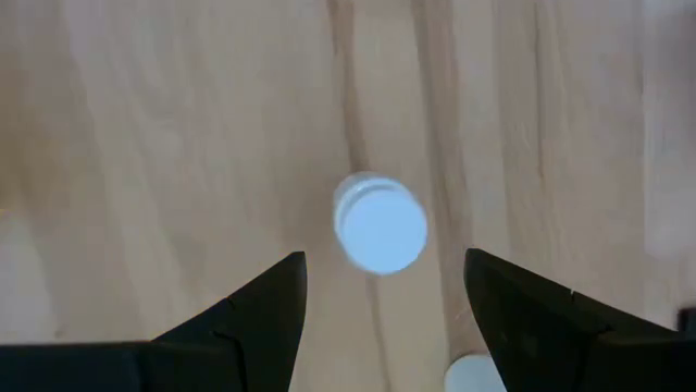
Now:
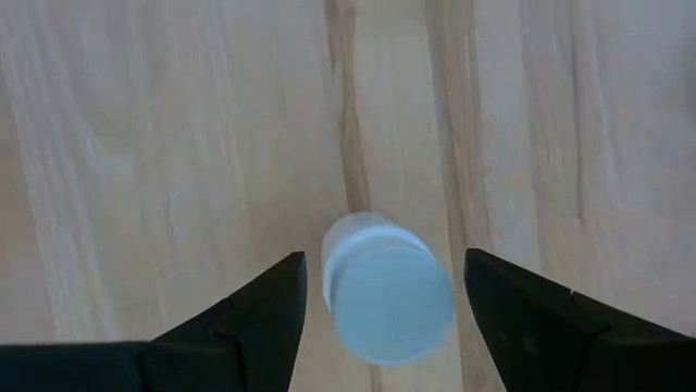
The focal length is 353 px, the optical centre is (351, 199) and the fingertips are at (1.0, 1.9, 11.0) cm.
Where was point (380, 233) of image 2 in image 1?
[375, 183]
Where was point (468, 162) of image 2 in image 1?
[448, 133]
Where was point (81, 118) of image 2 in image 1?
[136, 102]
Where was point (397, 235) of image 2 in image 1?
[389, 185]
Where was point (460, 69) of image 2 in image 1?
[440, 51]
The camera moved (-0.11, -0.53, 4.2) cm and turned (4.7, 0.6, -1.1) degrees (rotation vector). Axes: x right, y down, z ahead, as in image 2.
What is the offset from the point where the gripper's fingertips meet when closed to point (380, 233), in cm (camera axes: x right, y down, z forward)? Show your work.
Same point in image 1: (375, 183)
Lens distortion: small
Without the rotation = (375, 183) rotated by (-4.7, -0.6, 1.1) degrees = (371, 212)
Parallax in y = 212 - 233 = -21 px
Pixels from centre = 212 - 199 = 13 px
Depth = (focal length · move down - pixels from centre · move ahead) / parallax = (353 · (-0.53) - 13 · 4.2) / (-21) = (-187.09 - 54.6) / (-21) = -241.69 / (-21) = 11.5 cm
Right of the camera = (x - centre x) · depth / focal length = (380 - 351) · 11.5 / 353 = 0.9 cm
Down from the camera = (y - centre y) · depth / focal length = (233 - 199) · 11.5 / 353 = 1.1 cm
Offset = (right, down, depth) - fingertips = (0.9, 1.1, 11.5) - (1.0, 1.9, 11.0) = (-0.1, -0.8, 0.5) cm
Between the fingers? maybe
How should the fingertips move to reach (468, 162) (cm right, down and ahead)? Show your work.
Same point in image 1: (448, 133)
Lens distortion: small
Without the rotation = (448, 133) rotated by (-4.7, -0.6, 1.1) degrees = (444, 165)
Parallax in x = 444 - 468 = -24 px
Pixels from centre = 444 - 351 = 93 px
Depth = (focal length · move right - pixels from centre · move ahead) / parallax = (353 · (-0.11) - 93 · 4.2) / (-24) = (-38.83 - 390.6) / (-24) = -429.43 / (-24) = 17.9 cm
Right of the camera = (x - centre x) · depth / focal length = (468 - 351) · 17.9 / 353 = 5.9 cm
Down from the camera = (y - centre y) · depth / focal length = (162 - 199) · 17.9 / 353 = -1.9 cm
Offset = (right, down, depth) - fingertips = (5.9, -1.9, 17.9) - (1.0, 1.9, 11.0) = (4.9, -3.8, 6.9) cm
Between the fingers? no
